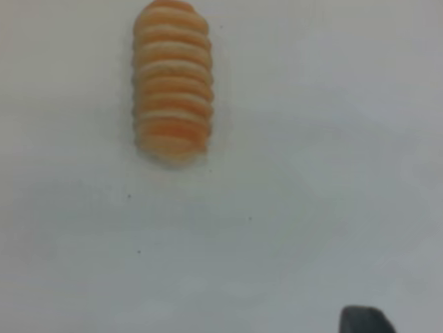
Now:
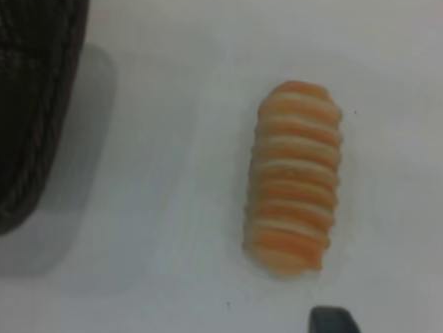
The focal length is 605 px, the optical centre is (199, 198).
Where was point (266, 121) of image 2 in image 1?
[141, 33]
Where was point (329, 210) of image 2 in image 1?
[207, 101]
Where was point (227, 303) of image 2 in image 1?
[129, 195]
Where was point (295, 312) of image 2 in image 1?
[190, 193]
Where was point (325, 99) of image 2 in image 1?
[191, 11]
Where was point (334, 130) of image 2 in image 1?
[203, 36]
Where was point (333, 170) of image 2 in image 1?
[206, 69]
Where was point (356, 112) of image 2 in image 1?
[222, 26]
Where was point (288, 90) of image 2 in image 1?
[158, 6]
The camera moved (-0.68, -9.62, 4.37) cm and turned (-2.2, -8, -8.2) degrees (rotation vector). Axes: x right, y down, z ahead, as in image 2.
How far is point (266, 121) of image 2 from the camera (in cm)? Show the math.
Match in image 1: (141, 33)
Lens distortion: small
With the camera's turn undone = (141, 33) rotated by (2.2, 8, 8.2) degrees = (251, 7)
Disparity in y = 7 - 121 = -114 px
Pixels from centre = 7 - 198 = -191 px
Depth = (focal length * move down - pixels from centre * move ahead) / disparity = (605 * (-9.62) - (-191) * 4.37) / (-114) = (-5820.1 - (-834.67)) / (-114) = -4985.43 / (-114) = 43.7 cm
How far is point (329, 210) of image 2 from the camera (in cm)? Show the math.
Match in image 1: (207, 101)
Lens distortion: small
With the camera's turn undone = (207, 101) rotated by (2.2, 8, 8.2) degrees = (308, 84)
Disparity in y = 84 - 210 = -126 px
Pixels from centre = 84 - 198 = -114 px
Depth = (focal length * move down - pixels from centre * move ahead) / disparity = (605 * (-9.62) - (-114) * 4.37) / (-126) = (-5820.1 - (-498.18)) / (-126) = -5321.92 / (-126) = 42.2 cm
